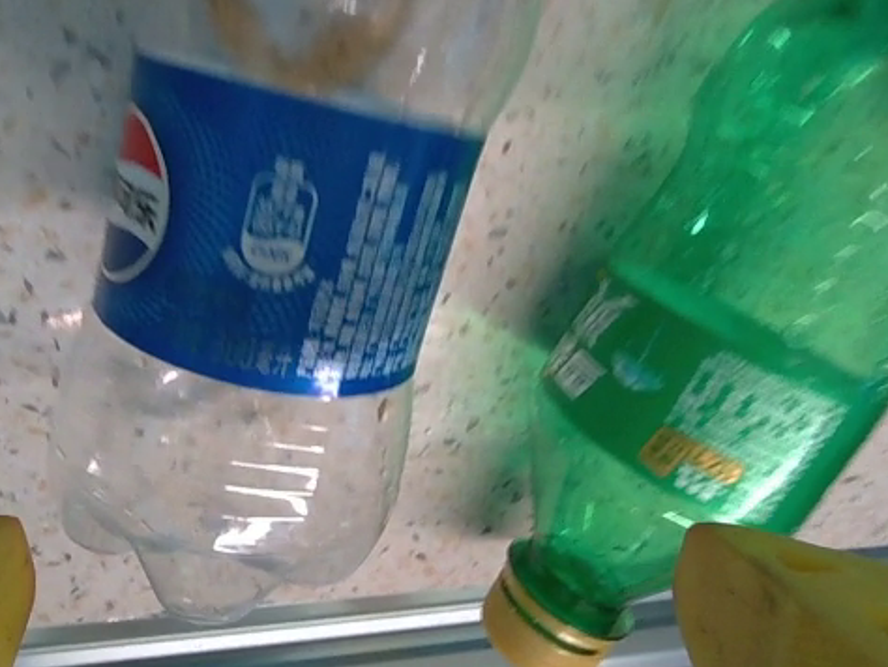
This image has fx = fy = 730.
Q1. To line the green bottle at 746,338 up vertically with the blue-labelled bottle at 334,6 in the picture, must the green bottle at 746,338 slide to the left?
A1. yes

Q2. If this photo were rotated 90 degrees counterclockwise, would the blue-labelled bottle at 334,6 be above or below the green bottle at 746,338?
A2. below

